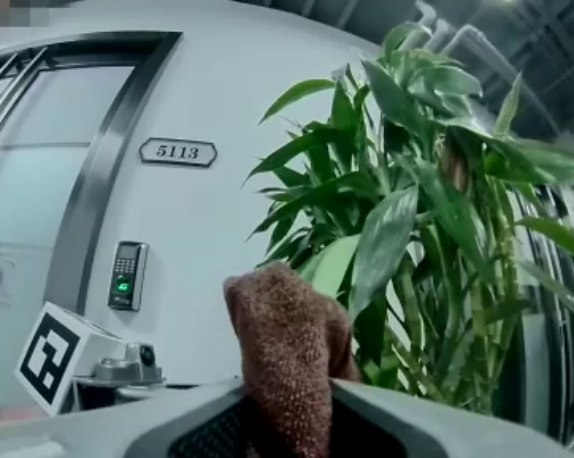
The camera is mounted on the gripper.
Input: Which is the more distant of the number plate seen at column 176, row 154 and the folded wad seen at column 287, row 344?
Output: number plate
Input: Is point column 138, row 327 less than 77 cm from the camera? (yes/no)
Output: Yes.
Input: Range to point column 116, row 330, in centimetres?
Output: 52.1
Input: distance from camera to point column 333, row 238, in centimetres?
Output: 40.1
